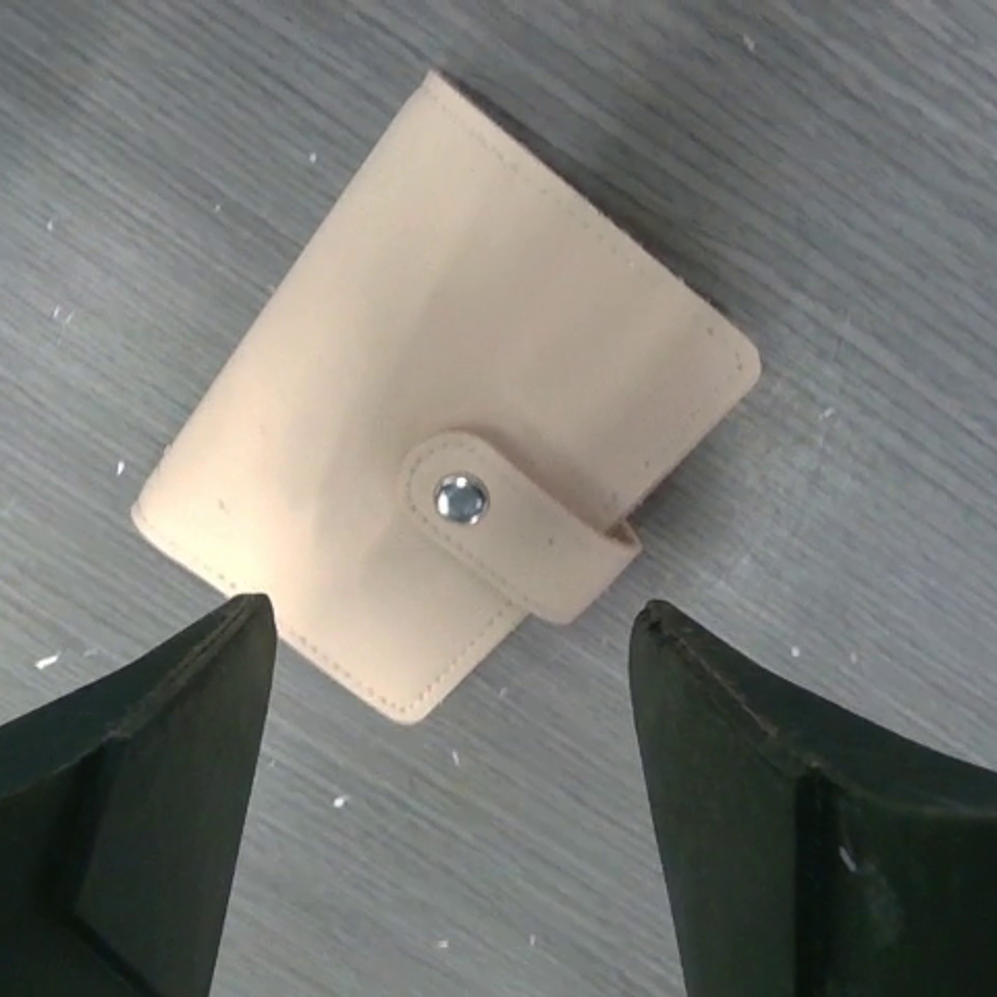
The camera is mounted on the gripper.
Query: Measured only along the gripper's pointing direction, how far away from the fingertips is the beige card holder at pixel [383, 445] in metres? Roughly is fine.
Result: 0.03 m.
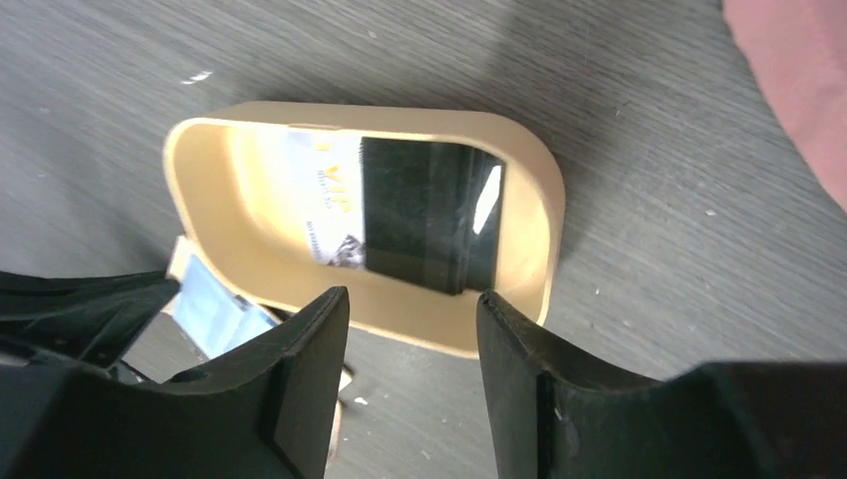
Query: Measured only along the gripper's pointing direction, how far away from the fingertips is the holder at pixel [449, 324] in metres? Roughly is fine.
Result: 0.02 m.
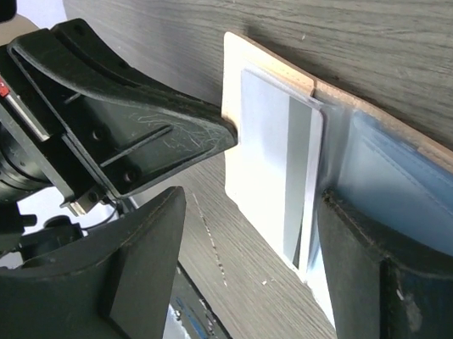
Query: Measured only along the gripper's pointing direction, how far away from the fingertips is the pale credit card at pixel [274, 147] in metres? Roughly is fine.
Result: 0.03 m.
